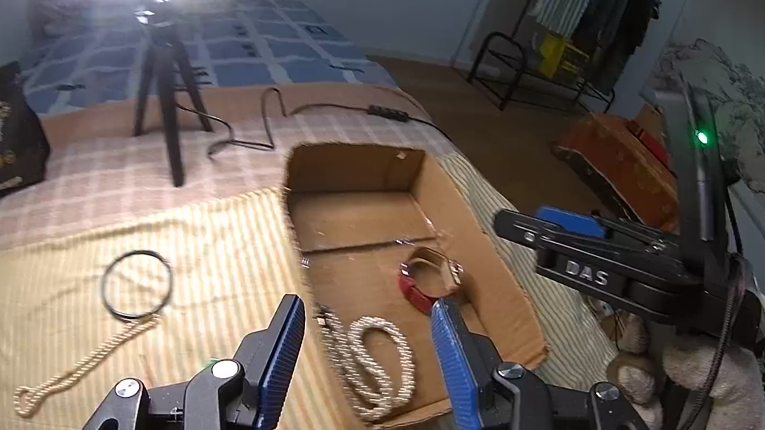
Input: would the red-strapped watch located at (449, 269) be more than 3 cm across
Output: Yes
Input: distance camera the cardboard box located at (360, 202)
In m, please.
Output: 0.371 m
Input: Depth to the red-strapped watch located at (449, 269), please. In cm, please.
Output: 31.4 cm
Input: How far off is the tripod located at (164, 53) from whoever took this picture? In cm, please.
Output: 27.1 cm
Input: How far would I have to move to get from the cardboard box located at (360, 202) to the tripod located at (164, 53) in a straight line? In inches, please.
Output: 10.6 in
